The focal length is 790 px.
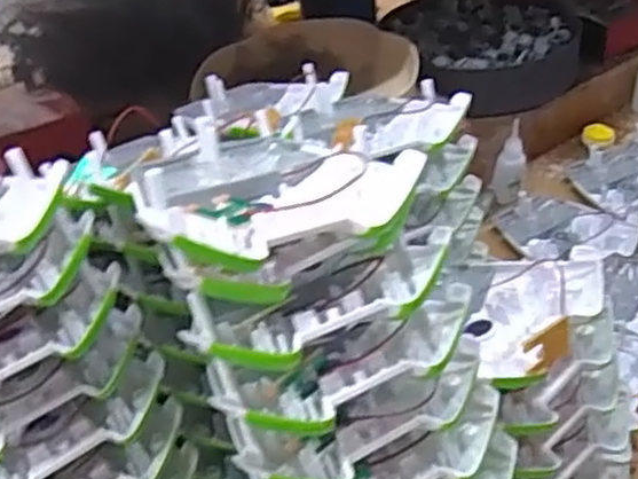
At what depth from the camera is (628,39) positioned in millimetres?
851

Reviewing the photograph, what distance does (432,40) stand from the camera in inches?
32.16

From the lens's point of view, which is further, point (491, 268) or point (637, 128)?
point (637, 128)

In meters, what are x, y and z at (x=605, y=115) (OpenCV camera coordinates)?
(0.317, -0.138, 0.854)

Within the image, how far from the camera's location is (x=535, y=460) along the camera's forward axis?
0.37 metres

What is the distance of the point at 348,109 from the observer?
491 millimetres

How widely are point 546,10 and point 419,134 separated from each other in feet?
1.63

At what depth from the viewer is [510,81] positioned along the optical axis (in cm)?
80.6

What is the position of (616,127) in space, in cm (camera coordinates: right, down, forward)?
(32.4, -12.1, 83.9)

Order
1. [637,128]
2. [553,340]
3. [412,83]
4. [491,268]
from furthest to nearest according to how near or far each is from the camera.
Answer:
[637,128], [412,83], [491,268], [553,340]

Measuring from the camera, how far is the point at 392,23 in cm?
87.2

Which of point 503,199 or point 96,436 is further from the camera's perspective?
point 503,199

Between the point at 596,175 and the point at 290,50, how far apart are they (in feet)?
1.04

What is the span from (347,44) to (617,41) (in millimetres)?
320

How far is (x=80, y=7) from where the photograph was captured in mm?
755

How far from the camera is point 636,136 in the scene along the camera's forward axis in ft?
2.60

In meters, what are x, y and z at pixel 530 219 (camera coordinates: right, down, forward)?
(0.191, -0.018, 0.703)

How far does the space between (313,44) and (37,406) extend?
50.7 centimetres

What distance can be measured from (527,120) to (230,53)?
294 millimetres

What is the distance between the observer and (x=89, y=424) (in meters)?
0.36

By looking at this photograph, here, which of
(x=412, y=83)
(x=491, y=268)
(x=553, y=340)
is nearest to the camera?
(x=553, y=340)

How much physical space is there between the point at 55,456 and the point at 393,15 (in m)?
0.68

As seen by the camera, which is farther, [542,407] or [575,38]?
[575,38]
